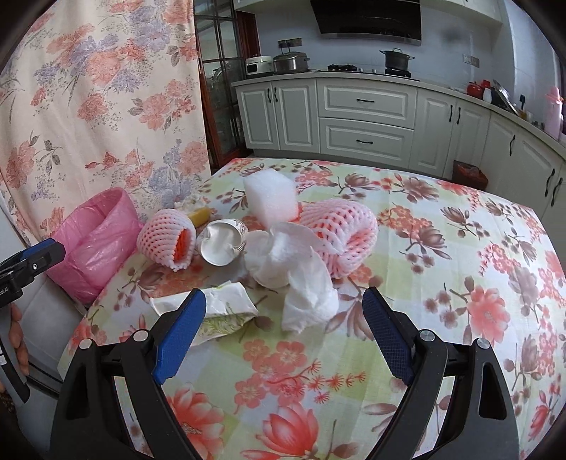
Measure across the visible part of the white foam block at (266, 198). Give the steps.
Real size ≈ 7.0 cm
Edge pixels: (248, 204), (295, 190)
Size in pixels = √((295 - 248)² + (204 - 190)²) = 49 px
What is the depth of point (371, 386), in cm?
14.3
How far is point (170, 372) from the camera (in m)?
0.064
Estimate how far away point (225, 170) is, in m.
0.479
